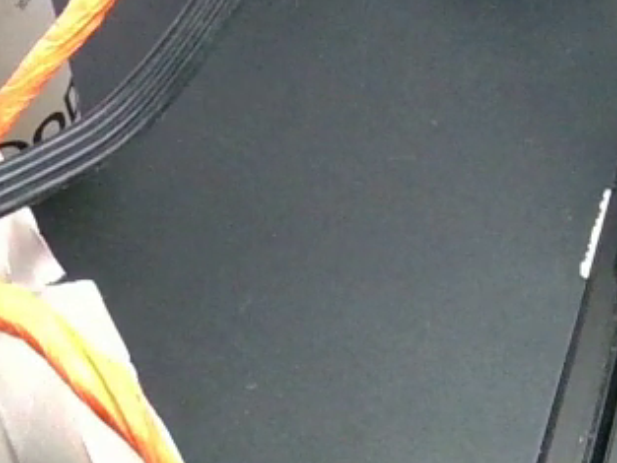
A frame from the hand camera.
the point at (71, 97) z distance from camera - 339 mm
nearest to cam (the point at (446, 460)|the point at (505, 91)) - The point at (446, 460)
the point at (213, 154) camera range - 346 mm
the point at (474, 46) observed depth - 376 mm
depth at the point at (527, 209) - 321 mm
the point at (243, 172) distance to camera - 339 mm
